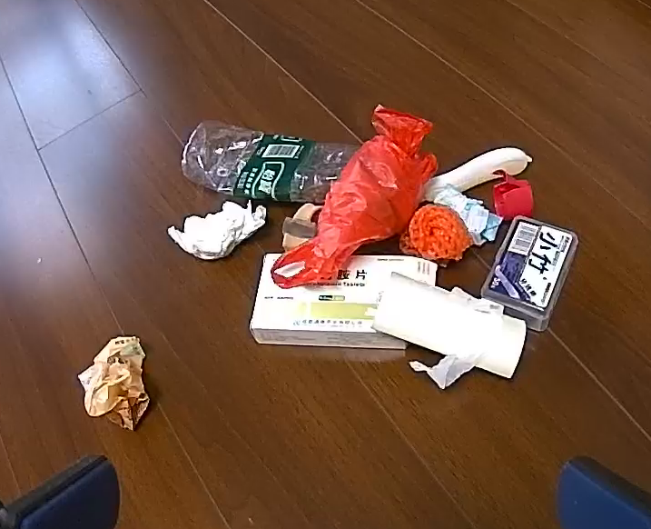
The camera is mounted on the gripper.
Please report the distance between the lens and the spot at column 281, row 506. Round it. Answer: 49 centimetres
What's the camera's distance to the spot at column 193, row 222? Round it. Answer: 62 centimetres
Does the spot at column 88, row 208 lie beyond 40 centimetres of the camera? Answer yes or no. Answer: Yes
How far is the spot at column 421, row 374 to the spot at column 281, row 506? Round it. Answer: 15 centimetres
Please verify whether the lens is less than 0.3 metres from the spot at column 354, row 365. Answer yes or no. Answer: No
